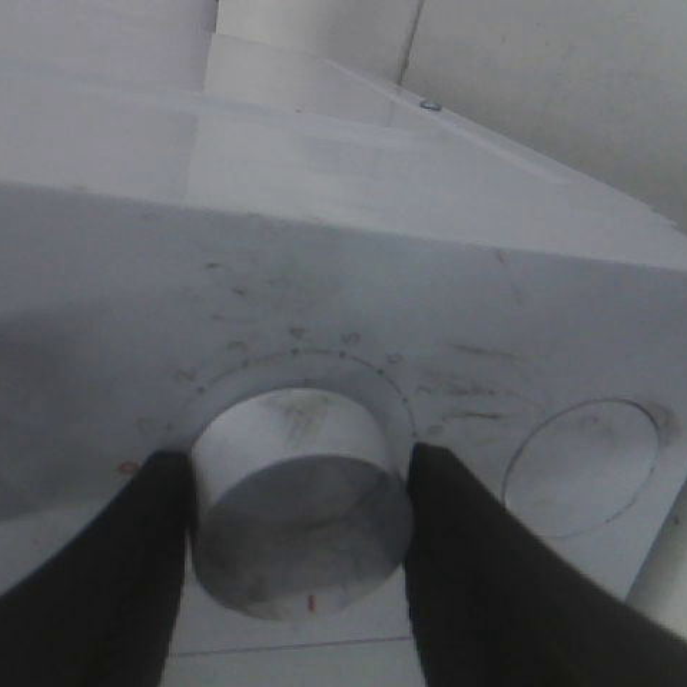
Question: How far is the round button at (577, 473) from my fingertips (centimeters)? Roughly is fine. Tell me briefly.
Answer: Measured at the fingertips, my distance to the round button at (577, 473) is 6 centimetres.

